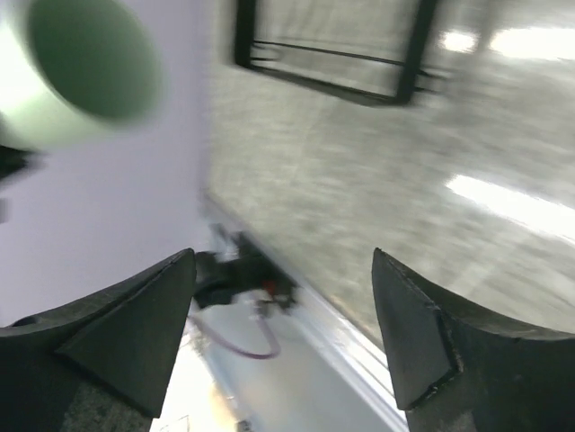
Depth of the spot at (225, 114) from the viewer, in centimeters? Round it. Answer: The spot at (225, 114) sits about 67 cm away.
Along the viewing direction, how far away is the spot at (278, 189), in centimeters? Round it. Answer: 56 cm, roughly.
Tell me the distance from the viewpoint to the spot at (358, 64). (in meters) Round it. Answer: It's about 0.38 m away.
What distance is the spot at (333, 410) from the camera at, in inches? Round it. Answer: About 21 in.
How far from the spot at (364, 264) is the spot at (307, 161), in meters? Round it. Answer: I get 0.16 m.
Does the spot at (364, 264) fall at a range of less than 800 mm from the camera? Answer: yes
